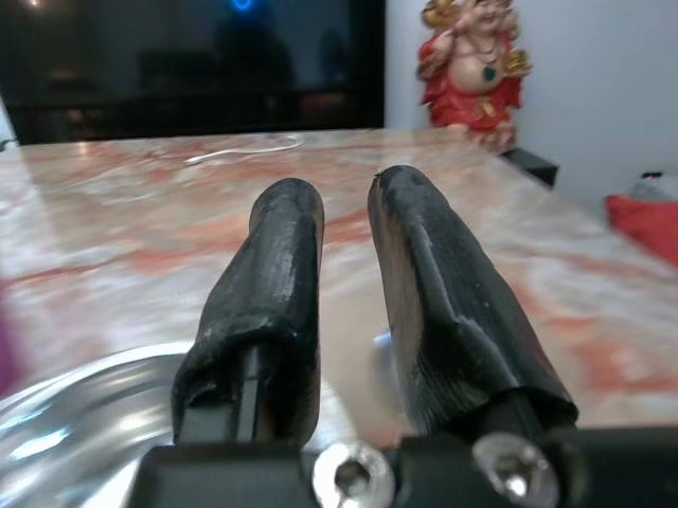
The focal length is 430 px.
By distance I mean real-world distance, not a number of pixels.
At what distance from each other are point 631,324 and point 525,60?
3.755 feet

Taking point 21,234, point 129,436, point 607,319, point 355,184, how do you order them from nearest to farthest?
point 129,436
point 607,319
point 21,234
point 355,184

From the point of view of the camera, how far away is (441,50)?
1.167 meters

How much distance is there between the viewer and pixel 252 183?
606mm

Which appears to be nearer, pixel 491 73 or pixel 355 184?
pixel 355 184

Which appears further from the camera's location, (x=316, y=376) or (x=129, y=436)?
(x=129, y=436)

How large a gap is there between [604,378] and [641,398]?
20mm

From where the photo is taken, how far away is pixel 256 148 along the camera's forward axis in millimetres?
807

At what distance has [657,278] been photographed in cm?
35.3

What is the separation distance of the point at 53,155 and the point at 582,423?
92.8cm

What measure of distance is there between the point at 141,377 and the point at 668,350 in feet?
1.023

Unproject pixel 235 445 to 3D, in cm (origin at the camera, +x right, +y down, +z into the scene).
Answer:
(-1.4, 2.7, 5.9)

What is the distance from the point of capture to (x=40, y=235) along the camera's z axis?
0.450 m

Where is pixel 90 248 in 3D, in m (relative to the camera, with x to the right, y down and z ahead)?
(-0.241, -0.001, 0.417)

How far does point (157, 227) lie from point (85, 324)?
0.179m

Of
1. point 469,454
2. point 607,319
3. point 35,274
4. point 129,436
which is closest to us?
point 469,454

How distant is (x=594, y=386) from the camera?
0.244 meters

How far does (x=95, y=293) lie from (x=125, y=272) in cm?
3.4

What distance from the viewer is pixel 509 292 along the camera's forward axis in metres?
0.076

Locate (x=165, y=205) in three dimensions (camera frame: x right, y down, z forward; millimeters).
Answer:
(-210, -53, 524)

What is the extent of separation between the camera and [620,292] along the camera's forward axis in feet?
1.093

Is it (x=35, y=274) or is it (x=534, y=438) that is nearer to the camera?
(x=534, y=438)

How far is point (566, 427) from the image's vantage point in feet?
0.225
